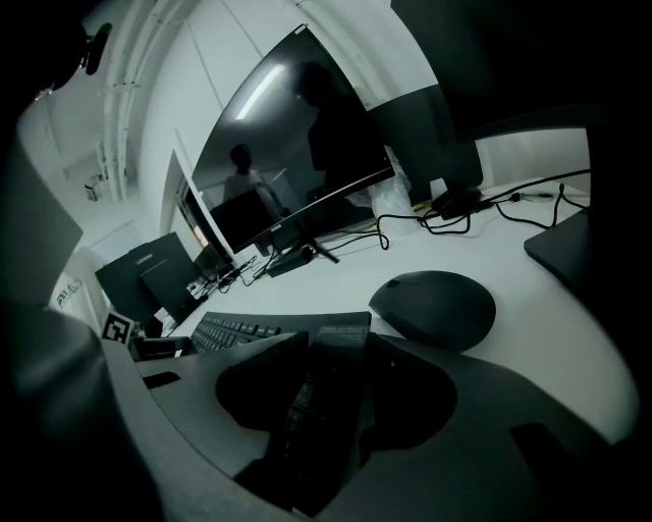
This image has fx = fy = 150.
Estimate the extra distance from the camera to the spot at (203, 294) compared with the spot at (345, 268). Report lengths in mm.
456
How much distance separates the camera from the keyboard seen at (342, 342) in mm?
102
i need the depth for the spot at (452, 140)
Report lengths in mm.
219
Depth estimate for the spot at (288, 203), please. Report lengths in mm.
340
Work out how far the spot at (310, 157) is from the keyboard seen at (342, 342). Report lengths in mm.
306
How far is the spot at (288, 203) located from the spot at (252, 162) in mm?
143
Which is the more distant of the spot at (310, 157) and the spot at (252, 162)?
spot at (252, 162)
